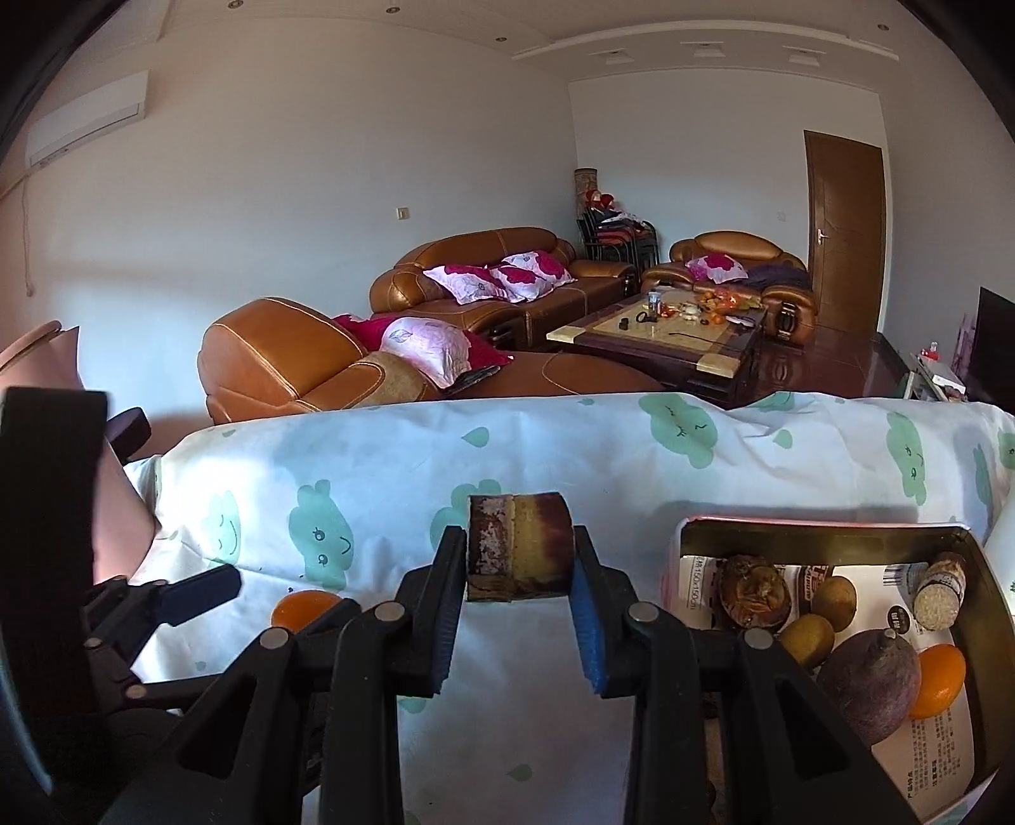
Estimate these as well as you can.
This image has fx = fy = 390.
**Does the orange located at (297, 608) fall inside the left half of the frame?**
Yes

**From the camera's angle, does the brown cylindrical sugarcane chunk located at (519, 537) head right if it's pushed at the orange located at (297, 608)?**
No

